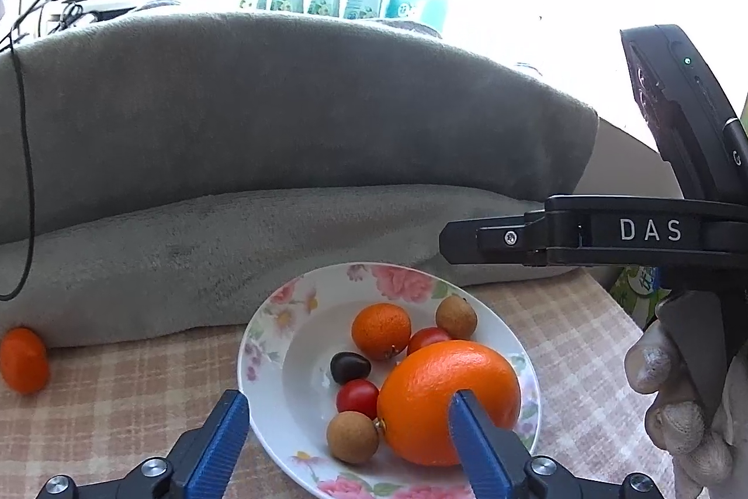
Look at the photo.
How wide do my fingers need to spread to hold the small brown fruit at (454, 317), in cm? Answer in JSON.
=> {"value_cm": 2.9}
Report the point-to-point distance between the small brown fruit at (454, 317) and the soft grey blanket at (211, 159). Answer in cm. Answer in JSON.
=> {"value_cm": 18.9}
